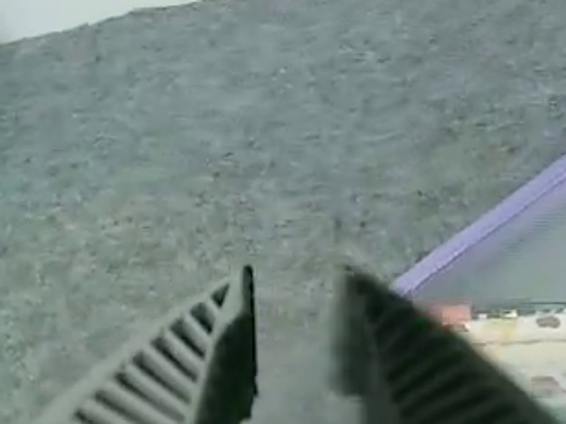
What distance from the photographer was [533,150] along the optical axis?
0.382 meters

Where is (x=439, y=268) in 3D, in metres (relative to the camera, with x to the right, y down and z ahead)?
(0.065, 0.023, 0.347)

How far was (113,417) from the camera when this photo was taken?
99 millimetres

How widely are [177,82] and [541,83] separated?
0.201 meters

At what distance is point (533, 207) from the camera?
359mm

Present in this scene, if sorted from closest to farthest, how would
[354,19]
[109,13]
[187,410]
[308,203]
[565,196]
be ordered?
[187,410] < [565,196] < [308,203] < [354,19] < [109,13]

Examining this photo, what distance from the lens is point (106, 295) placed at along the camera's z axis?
375mm

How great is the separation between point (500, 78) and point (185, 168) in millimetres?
169

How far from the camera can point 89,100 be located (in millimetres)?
479

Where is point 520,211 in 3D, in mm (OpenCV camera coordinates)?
(103, 0, 358)

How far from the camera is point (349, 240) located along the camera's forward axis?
368mm

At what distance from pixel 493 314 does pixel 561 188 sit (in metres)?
0.075

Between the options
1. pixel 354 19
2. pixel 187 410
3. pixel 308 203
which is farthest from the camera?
pixel 354 19

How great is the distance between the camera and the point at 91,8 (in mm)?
532

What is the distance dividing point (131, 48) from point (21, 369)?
0.735 feet

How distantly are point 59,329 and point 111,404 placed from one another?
0.278 meters

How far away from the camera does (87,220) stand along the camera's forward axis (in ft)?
1.348

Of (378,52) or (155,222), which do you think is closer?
(155,222)

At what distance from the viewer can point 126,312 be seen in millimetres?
366

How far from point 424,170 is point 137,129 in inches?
6.33

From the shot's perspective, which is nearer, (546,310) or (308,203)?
(546,310)

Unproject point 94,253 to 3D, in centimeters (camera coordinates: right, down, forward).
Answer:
(-8.7, 1.9, 39.4)

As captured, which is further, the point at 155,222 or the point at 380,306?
the point at 155,222
